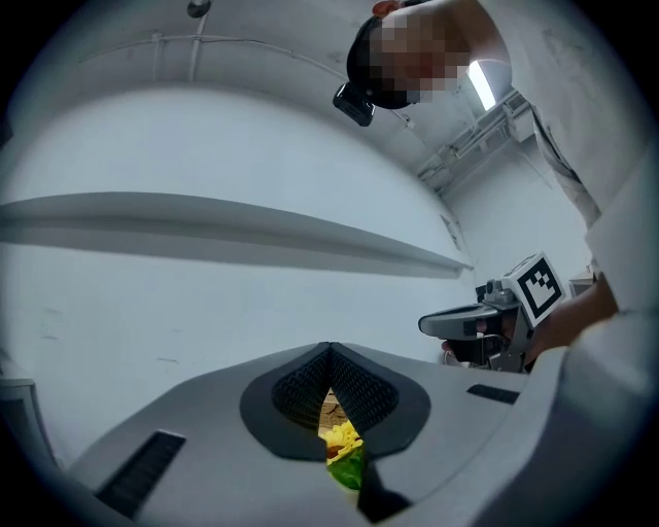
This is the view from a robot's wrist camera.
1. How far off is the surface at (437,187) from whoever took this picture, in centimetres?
257.5 centimetres
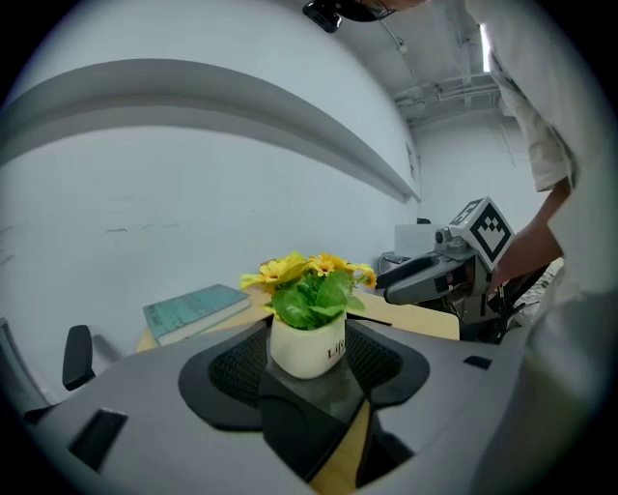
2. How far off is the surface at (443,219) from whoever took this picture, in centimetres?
202.3 centimetres
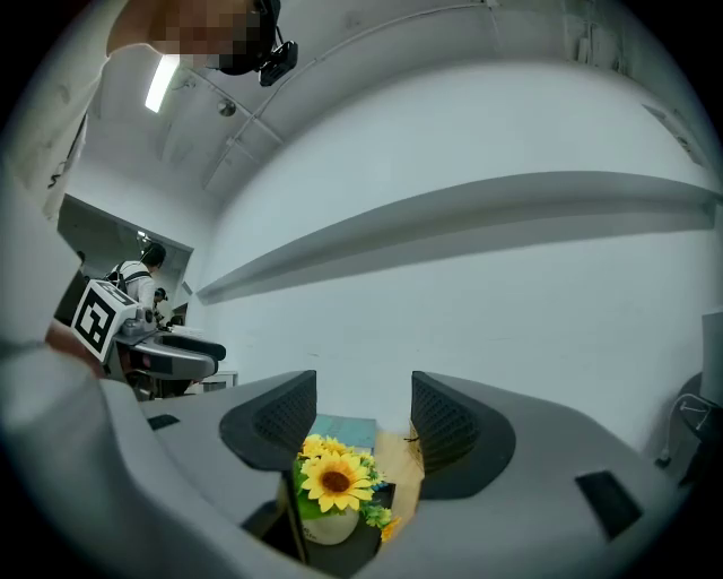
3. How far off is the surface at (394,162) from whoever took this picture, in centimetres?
57.5 centimetres
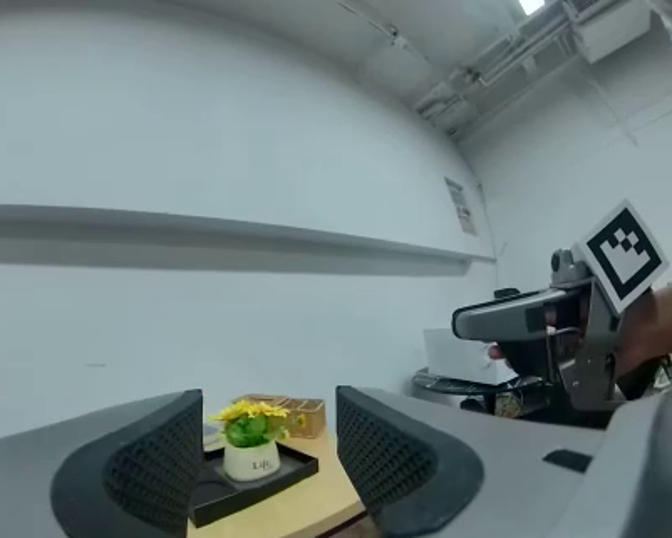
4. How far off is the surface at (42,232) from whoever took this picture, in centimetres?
51.3 centimetres
